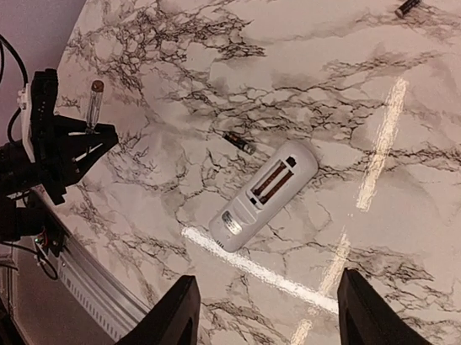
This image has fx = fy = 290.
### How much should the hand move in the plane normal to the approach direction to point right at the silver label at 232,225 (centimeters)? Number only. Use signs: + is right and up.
[-3.4, -12.4]

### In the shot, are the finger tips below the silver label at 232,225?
yes

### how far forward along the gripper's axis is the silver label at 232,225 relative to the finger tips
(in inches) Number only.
6.5

